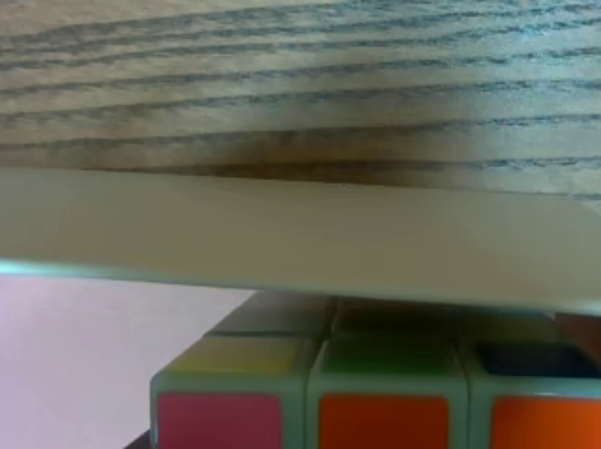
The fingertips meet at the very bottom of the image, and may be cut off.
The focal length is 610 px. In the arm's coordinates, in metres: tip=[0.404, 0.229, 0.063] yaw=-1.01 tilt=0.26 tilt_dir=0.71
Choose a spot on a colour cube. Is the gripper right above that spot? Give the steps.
Colour cube: at (386, 410)
Going straight down, the gripper lands at: (377, 447)
Gap right in the picture: about 0.003 m
Gap up in the picture: about 0.018 m
Picture right, in the arm's axes = (cos(yaw), sin(yaw)) = (cos(-1.01), sin(-1.01)) = (0.532, -0.847)
Picture up, in the arm's axes = (-sin(yaw), cos(yaw)) = (0.847, 0.532)
Move = gap right * picture right + gap up * picture up = 0.003 * (0.532, -0.847) + 0.018 * (0.847, 0.532) = (0.017, 0.007) m
Target = tip + move = (0.404, 0.229) + (0.017, 0.007) = (0.421, 0.236) m
Distance to move = sqrt(0.017^2 + 0.007^2) = 0.018 m
Lined up (within 0.02 m)? 0.018 < 0.02, so yes
